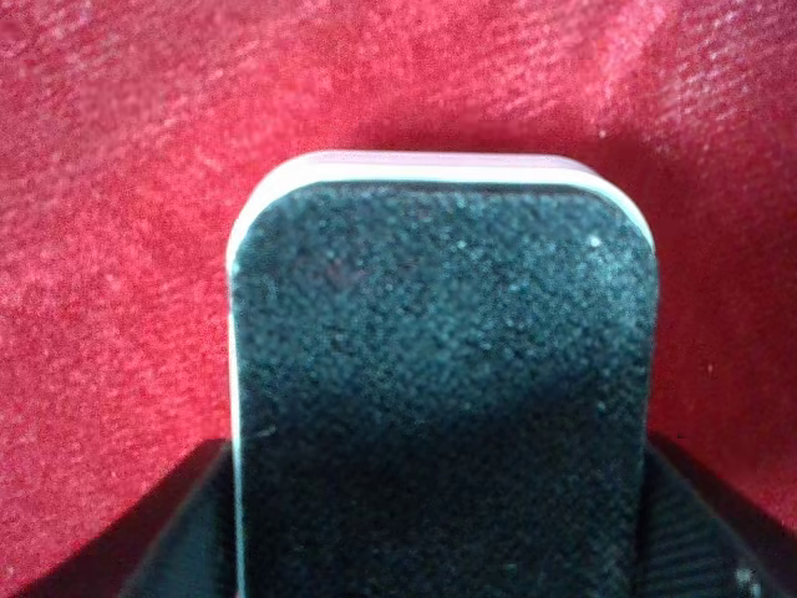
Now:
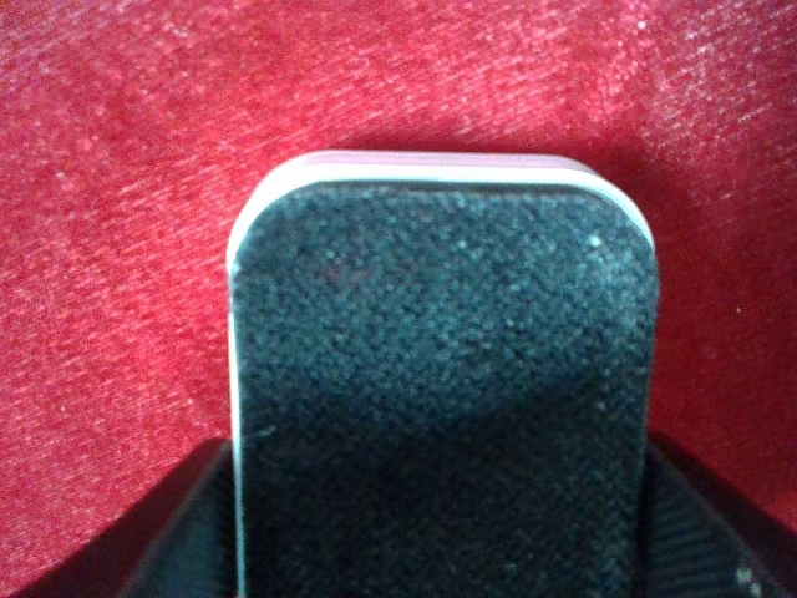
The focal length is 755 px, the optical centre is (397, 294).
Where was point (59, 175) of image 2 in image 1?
[109, 277]
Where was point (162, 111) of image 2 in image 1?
[195, 221]
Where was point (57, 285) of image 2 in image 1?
[108, 370]
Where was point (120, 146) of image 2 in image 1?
[160, 251]
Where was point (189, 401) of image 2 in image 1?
hidden
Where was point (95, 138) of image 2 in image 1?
[139, 246]
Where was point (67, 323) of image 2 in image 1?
[117, 401]
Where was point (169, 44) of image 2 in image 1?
[200, 166]
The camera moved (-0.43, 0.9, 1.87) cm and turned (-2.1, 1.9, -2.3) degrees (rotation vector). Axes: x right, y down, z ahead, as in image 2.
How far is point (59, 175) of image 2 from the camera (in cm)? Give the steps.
Match in image 1: (109, 277)
Lens distortion: small
With the camera's turn undone = (109, 277) rotated by (2.1, -1.9, 2.3) degrees = (81, 237)
Parallax in y = 237 - 175 = 62 px
Pixels from centre = 237 - 294 = -57 px
Depth = (focal length * move down - pixels from centre * move ahead) / parallax = (755 * 0.9 - (-57) * 1.87) / 62 = (679.5 - (-106.59)) / 62 = 786.09 / 62 = 12.7 cm
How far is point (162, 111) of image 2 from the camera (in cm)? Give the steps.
Match in image 1: (195, 221)
Lens distortion: small
With the camera's turn undone = (195, 221) rotated by (2.1, -1.9, 2.3) degrees = (171, 183)
Parallax in y = 183 - 111 = 72 px
Pixels from centre = 183 - 294 = -111 px
Depth = (focal length * move down - pixels from centre * move ahead) / parallax = (755 * 0.9 - (-111) * 1.87) / 72 = (679.5 - (-207.57)) / 72 = 887.07 / 72 = 12.3 cm
